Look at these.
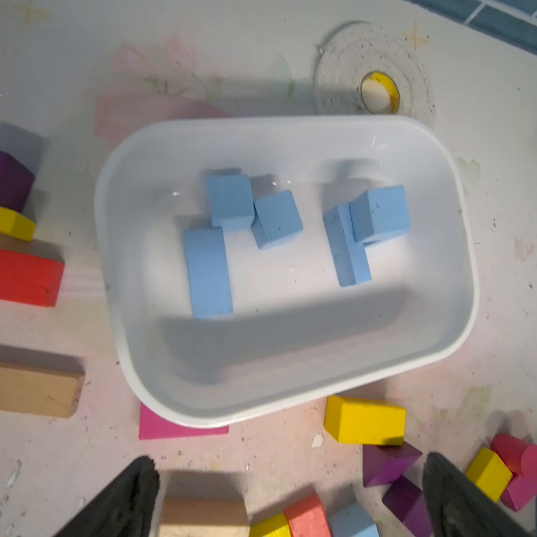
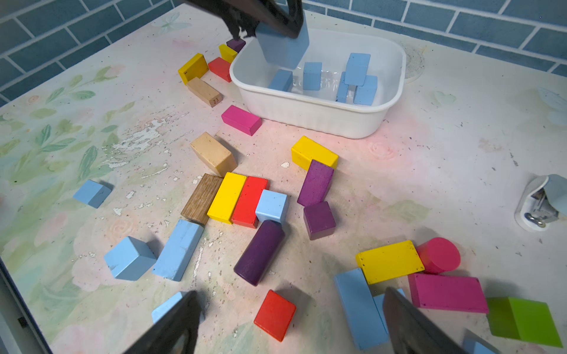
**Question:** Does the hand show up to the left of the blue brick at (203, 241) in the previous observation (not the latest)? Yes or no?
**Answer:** No

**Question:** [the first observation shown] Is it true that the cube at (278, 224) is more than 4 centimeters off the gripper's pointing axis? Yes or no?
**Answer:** No

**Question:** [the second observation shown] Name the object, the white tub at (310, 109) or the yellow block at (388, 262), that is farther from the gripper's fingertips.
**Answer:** white tub

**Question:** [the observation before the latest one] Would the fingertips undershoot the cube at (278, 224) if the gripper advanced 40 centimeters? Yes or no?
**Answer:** No

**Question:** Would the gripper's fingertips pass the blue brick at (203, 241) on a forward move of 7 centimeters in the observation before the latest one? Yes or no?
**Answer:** No

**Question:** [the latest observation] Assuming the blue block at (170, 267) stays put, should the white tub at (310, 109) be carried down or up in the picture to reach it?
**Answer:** down

